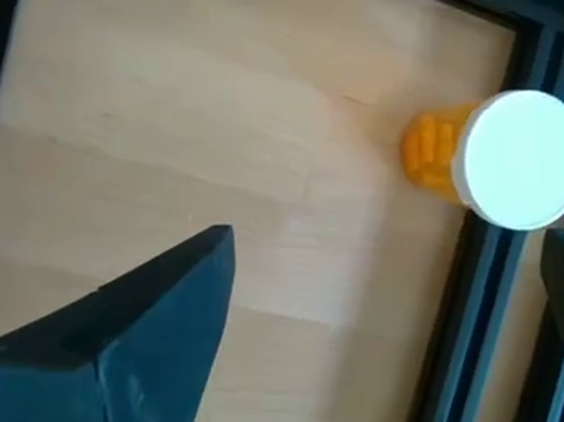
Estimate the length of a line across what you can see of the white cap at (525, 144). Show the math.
Actual size: about 4.5 cm
Edges: (502, 226), (541, 92)
Size in pixels = sqrt((541 - 502)^2 + (226 - 92)^2) = 140 px
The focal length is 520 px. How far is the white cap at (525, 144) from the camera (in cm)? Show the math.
Depth = focal length * actual size / size in pixels = 520 * 4.5 / 140 = 16.7 cm
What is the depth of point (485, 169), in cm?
16.2
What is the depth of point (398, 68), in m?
0.22
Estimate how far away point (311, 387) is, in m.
0.22
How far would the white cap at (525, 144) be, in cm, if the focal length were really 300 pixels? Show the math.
Depth = focal length * actual size / size in pixels = 300 * 4.5 / 140 = 9.6 cm
